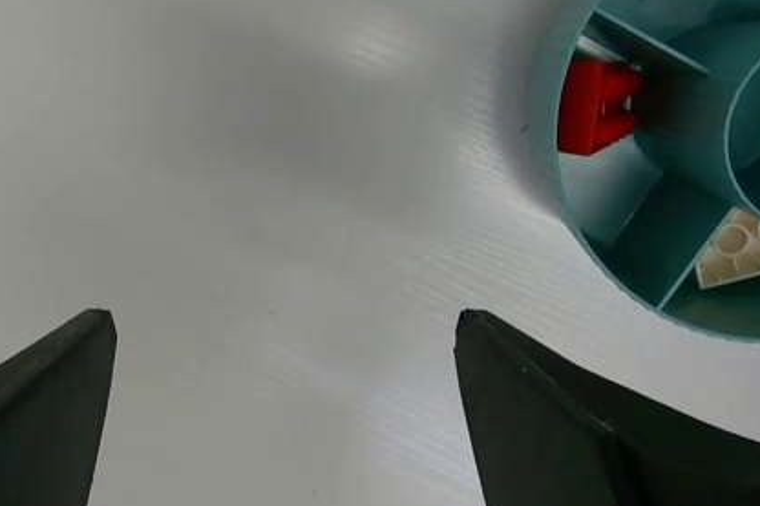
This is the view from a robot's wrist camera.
(1) The small red lego — how far ahead of the fingertips along the approach axis (meters)?
Solution: 0.104 meters ahead.
(2) In which lateral direction, left or right, does the small red lego sit relative to the gripper?
Solution: Should be right.
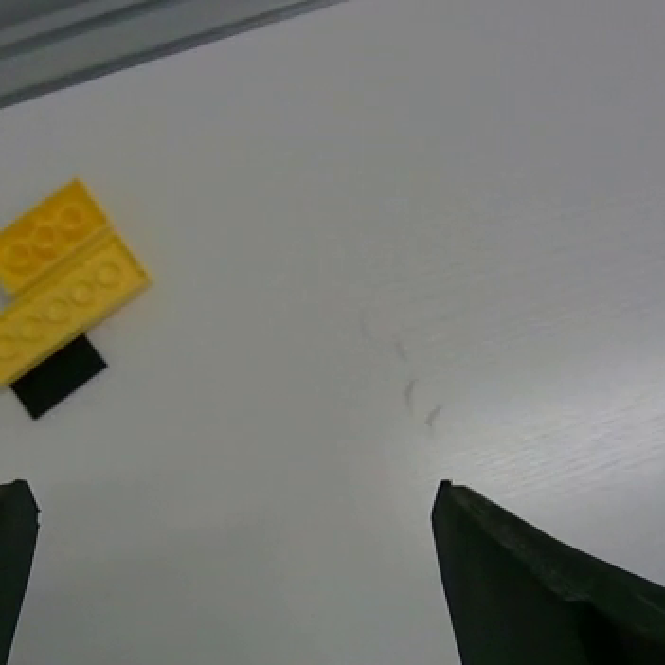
(3) The long yellow lego plate at (103, 275) — how far ahead of the fingertips along the approach axis (meters)?
Solution: 0.218 meters ahead.
(4) In which lateral direction, left or right, does the long yellow lego plate at (103, 275) sit relative to the gripper?
Solution: Should be left.
